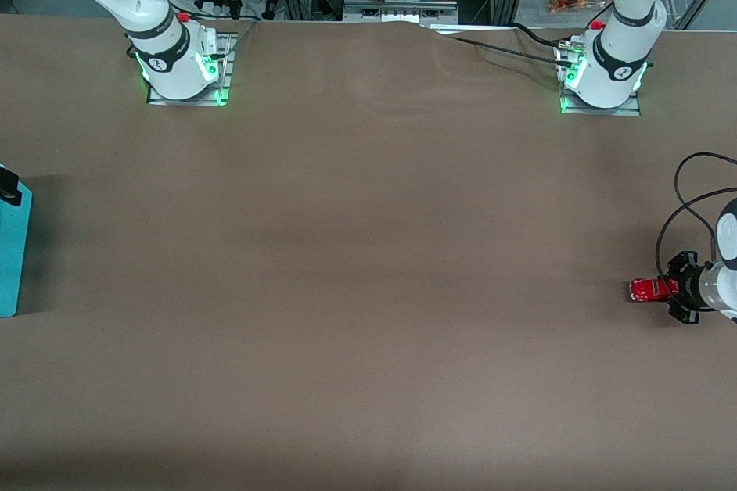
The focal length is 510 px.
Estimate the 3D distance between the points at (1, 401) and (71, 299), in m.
0.236
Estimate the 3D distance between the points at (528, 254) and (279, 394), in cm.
60.8
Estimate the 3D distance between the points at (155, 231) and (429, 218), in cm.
61.9
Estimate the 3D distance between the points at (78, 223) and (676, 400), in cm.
133.8
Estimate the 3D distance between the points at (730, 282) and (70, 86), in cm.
147.8
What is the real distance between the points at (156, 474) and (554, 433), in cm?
77.5
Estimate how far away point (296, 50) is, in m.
1.302
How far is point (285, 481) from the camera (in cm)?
97.7
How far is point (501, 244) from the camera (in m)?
1.135
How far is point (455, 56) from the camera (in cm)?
126.3
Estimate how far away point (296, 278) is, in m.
1.107
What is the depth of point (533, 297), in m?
1.092
